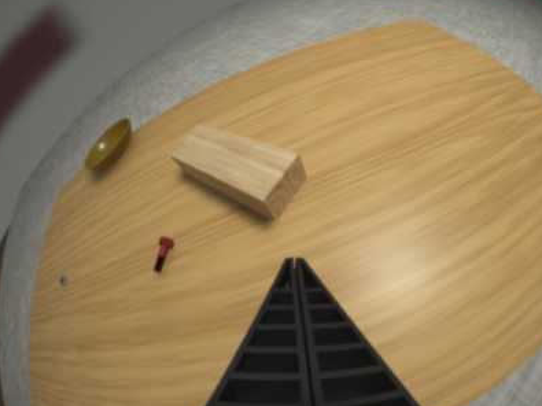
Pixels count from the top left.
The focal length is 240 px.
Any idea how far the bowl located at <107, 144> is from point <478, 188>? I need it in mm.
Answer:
388mm
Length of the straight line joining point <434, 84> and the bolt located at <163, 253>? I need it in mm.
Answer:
247mm
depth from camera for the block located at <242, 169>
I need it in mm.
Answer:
137mm
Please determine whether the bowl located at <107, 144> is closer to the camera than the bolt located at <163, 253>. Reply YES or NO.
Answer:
NO
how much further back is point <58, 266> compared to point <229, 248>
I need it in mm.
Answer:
57mm
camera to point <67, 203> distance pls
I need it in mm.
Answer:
259mm
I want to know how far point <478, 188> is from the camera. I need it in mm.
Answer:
105mm
